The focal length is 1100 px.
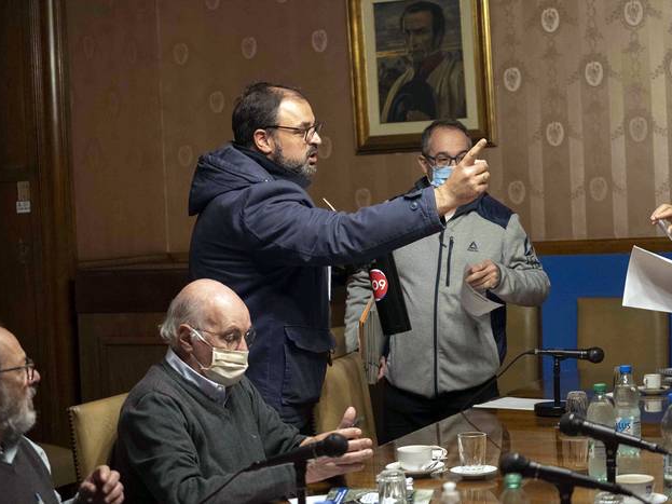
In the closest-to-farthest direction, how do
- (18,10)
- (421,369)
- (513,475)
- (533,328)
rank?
(513,475) → (421,369) → (533,328) → (18,10)

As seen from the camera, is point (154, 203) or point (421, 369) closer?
point (421, 369)

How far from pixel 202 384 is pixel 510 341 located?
237cm

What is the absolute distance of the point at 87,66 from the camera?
19.0 ft

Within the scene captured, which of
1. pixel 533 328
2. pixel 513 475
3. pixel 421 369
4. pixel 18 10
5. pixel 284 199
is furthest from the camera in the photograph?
pixel 18 10

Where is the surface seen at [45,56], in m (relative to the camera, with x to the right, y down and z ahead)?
(-1.47, -0.99, 5.57)

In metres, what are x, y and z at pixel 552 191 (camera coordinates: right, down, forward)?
(1.04, -0.29, 5.30)

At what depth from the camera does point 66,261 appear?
5571mm

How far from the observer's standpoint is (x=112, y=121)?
5958 millimetres

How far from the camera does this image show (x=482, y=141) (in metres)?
2.62

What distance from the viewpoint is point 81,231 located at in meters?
5.71

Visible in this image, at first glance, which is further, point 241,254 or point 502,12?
point 502,12

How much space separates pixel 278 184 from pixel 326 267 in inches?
11.4

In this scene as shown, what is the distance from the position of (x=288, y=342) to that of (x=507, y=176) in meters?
2.79

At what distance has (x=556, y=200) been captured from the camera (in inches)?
209

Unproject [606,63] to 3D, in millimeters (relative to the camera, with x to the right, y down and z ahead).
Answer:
(1271, -886, 5167)

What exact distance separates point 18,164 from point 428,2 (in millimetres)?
2229

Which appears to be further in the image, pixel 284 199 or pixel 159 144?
pixel 159 144

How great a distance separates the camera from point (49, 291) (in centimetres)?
555

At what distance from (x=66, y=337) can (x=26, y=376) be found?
3.46m

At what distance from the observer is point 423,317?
12.0ft

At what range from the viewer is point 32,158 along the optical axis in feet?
18.3

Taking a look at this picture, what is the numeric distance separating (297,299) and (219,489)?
78 cm
